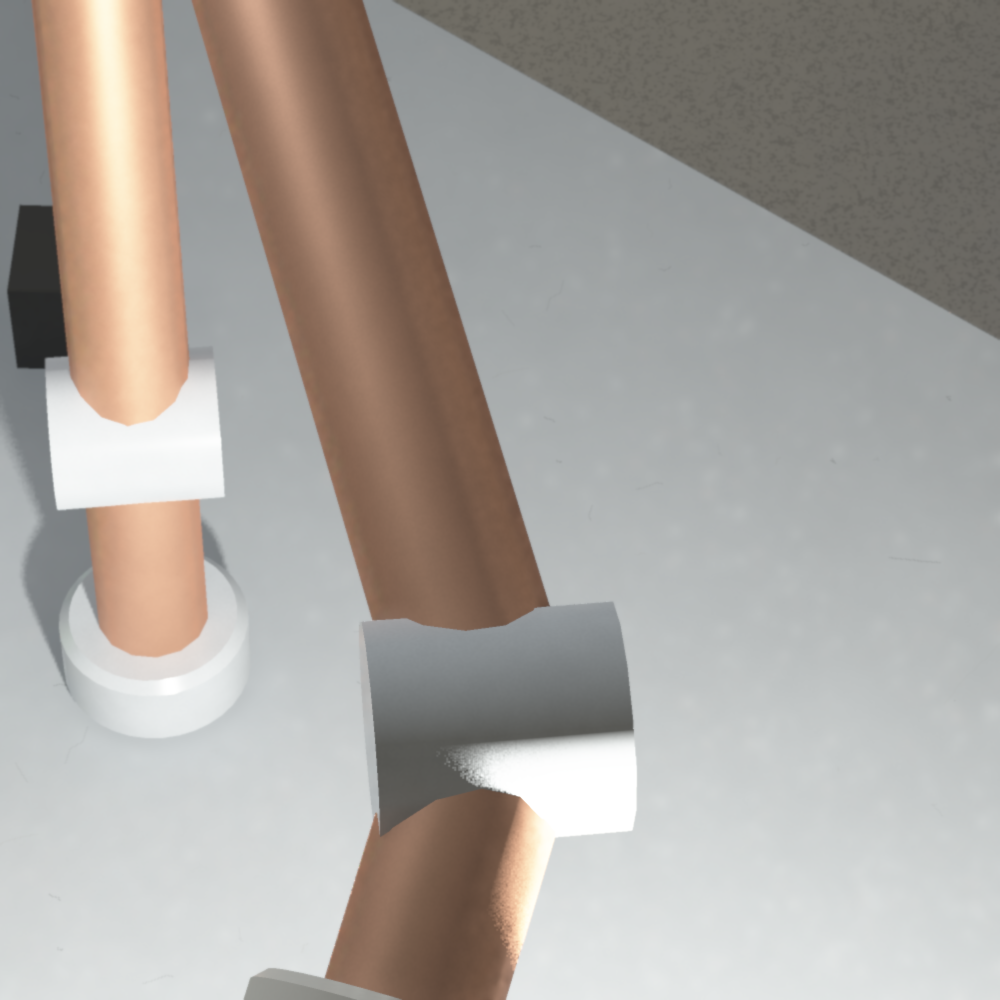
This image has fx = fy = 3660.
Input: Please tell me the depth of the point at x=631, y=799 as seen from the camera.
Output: 0.84 meters
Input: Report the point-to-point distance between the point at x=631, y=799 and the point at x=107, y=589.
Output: 0.54 meters
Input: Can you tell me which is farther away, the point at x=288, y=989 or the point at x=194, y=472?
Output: the point at x=194, y=472
